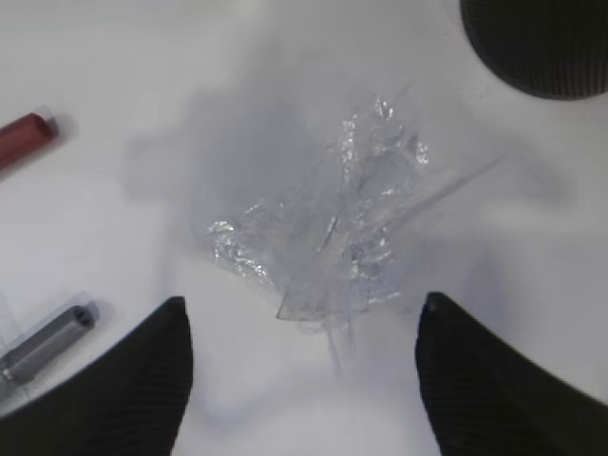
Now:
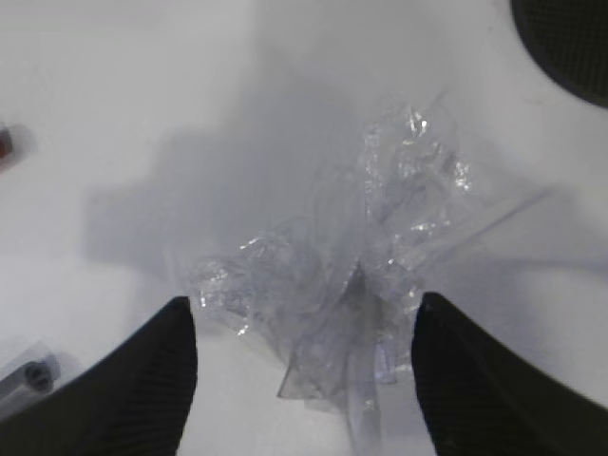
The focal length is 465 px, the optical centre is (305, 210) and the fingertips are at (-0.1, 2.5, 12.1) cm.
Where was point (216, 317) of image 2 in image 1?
[226, 265]
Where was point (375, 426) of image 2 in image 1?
[351, 341]
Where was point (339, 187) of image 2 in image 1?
[323, 159]
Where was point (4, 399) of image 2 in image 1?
[55, 335]
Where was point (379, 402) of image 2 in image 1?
[354, 325]
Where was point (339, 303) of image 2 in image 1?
[322, 251]
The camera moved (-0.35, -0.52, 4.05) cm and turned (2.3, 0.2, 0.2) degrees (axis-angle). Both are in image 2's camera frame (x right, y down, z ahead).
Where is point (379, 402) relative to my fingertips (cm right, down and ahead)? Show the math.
In image 1: (354, 325)
Lens distortion: small
Corrected for the turn = (354, 325) rotated by (-2.3, -0.2, -0.2) degrees = (353, 345)
Disparity in y = 345 − 402 = -57 px
Pixels from centre = 345 − 210 = 135 px
Depth = (focal length × move down − pixels from centre × move ahead) ÷ disparity = (465 × (-0.52) − 135 × 4.05) ÷ (-57) = (-241.8 − 546.75) ÷ (-57) = -788.55 ÷ (-57) = 13.8 cm
Right of the camera = (x − centre x) × depth ÷ focal length = (379 − 305) × 13.8 ÷ 465 = 2.2 cm
Down from the camera = (y − centre y) × depth ÷ focal length = (402 − 210) × 13.8 ÷ 465 = 5.7 cm
From the fingertips = (right, down, depth) − fingertips = (2.2, 5.7, 13.8) − (-0.1, 2.5, 12.1) = (2.3, 3.2, 1.7) cm
Would the fingertips close on that exact spot? no
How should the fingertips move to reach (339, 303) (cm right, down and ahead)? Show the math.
In image 1: (322, 251)
Lens distortion: small
Corrected for the turn = (322, 251) rotated by (-2.3, -0.2, -0.2) degrees = (321, 270)
Disparity in y = 270 − 303 = -33 px
Pixels from centre = 270 − 210 = 60 px
Depth = (focal length × move down − pixels from centre × move ahead) ÷ disparity = (465 × (-0.52) − 60 × 4.05) ÷ (-33) = (-241.8 − 243) ÷ (-33) = -484.8 ÷ (-33) = 14.7 cm
Right of the camera = (x − centre x) × depth ÷ focal length = (339 − 305) × 14.7 ÷ 465 = 1.1 cm
Down from the camera = (y − centre y) × depth ÷ focal length = (303 − 210) × 14.7 ÷ 465 = 2.9 cm
From the fingertips = (right, down, depth) − fingertips = (1.1, 2.9, 14.7) − (-0.1, 2.5, 12.1) = (1.2, 0.4, 2.6) cm
Would the fingertips close on that exact spot? no
